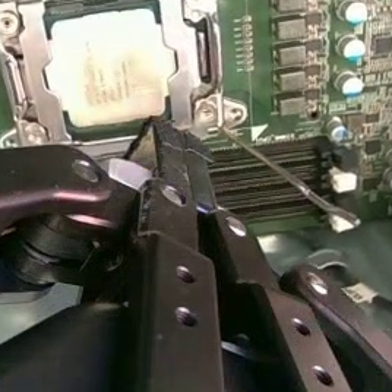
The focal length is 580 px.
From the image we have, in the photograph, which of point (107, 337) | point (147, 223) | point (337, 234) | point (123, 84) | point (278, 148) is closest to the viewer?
point (107, 337)

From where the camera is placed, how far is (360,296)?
0.780 feet

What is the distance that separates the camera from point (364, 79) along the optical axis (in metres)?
0.239

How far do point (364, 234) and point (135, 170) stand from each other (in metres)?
0.167

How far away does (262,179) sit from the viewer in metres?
0.256

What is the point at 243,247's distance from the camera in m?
0.125

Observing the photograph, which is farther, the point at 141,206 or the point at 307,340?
the point at 141,206

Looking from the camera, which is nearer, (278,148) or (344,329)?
(344,329)

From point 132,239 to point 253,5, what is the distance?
0.462 ft

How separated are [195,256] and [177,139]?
63mm

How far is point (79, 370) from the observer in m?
0.072

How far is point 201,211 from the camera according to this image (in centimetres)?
13.2

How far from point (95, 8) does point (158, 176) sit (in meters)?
0.100

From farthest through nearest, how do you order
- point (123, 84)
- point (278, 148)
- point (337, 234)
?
1. point (337, 234)
2. point (278, 148)
3. point (123, 84)

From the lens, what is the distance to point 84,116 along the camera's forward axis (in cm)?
22.5

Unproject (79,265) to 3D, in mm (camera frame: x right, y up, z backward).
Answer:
(-22, -13, -110)

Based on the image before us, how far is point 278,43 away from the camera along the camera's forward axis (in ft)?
0.741

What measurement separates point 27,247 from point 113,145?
137mm

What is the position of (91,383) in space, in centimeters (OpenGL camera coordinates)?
(-1.3, -2.3, -7.2)

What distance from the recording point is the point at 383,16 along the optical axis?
0.742 ft

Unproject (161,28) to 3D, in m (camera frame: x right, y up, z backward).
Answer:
(-0.013, 0.061, -0.212)

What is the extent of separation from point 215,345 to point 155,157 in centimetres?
7.4

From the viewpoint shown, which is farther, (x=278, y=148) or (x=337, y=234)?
(x=337, y=234)
